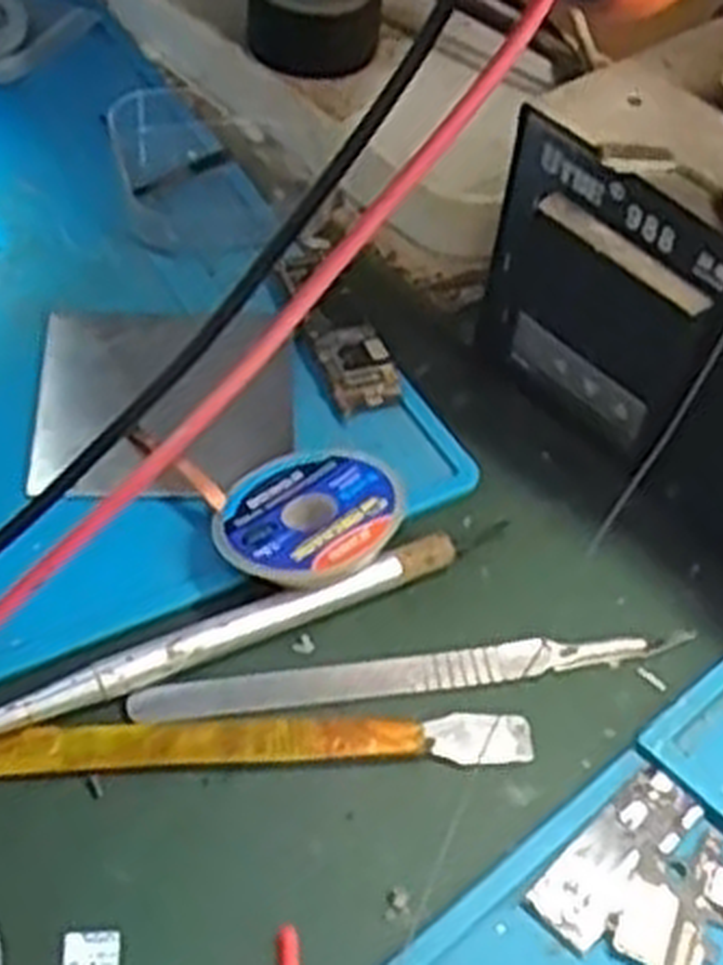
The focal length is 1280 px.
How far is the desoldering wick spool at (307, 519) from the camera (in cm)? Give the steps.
Opposite edges: (211, 517), (405, 516)
True span ≈ 4.6 cm
Span in pixels = sqrt((405 - 211)^2 + (517 - 516)^2) = 194 px
Depth = focal length * true span / span in pixels = 1280 * 4.6 / 194 = 30.4 cm
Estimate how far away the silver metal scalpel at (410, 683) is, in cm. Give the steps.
Opposite edges: (124, 712), (695, 637)
True span ≈ 13.0 cm
Span in pixels = sqrt((695 - 124)^2 + (712 - 637)^2) = 576 px
Depth = focal length * true span / span in pixels = 1280 * 13.0 / 576 = 28.9 cm
